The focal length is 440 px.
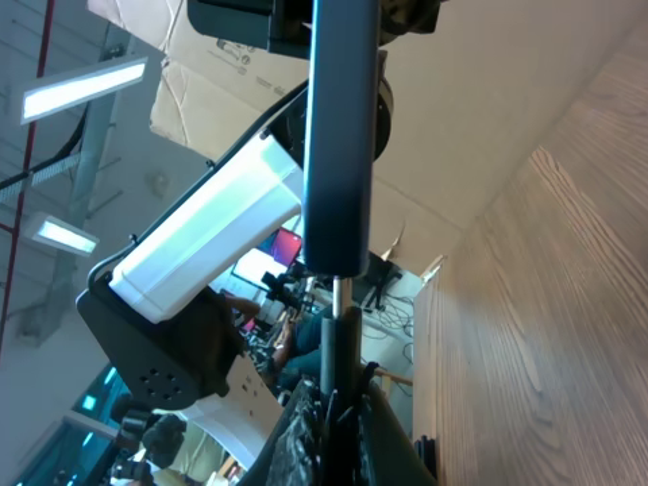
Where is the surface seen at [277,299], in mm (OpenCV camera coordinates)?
(-294, 361, 2854)

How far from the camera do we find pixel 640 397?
0.351 meters

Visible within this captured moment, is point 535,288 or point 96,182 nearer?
point 535,288

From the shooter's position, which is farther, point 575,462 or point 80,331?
point 80,331

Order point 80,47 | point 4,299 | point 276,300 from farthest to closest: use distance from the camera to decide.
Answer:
point 4,299
point 80,47
point 276,300

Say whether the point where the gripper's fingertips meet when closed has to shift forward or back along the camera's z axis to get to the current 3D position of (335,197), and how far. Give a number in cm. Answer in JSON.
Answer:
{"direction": "back", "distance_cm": 4.0}

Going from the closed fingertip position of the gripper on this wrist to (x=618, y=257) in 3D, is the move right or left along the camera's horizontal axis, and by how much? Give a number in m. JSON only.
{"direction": "right", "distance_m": 0.313}

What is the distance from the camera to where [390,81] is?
771mm

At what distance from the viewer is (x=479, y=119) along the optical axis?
77.8cm

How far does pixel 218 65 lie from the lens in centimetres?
82.9

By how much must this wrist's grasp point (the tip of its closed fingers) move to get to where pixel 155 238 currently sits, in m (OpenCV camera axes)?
(-0.129, -0.038, 0.237)

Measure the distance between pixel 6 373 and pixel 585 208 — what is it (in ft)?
18.633

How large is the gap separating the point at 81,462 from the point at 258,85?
18.176 ft

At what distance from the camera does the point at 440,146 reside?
2.669 ft

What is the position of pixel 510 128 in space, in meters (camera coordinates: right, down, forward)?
(0.342, -0.208, 0.776)

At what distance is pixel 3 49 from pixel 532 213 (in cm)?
384.9

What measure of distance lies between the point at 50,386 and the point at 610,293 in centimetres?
580.9

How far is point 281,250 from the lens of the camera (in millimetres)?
2979

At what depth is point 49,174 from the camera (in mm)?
3860

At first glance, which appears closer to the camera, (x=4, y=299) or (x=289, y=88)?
(x=289, y=88)

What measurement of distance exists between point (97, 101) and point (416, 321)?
3.948 meters

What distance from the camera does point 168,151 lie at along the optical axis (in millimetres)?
4452

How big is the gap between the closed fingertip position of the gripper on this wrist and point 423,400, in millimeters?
672

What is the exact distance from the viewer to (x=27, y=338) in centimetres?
496.3

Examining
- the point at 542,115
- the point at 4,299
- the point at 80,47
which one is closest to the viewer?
the point at 542,115

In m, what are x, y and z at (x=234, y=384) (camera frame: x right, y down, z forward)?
(-0.078, 0.123, 0.388)

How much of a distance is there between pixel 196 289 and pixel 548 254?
1.540 ft
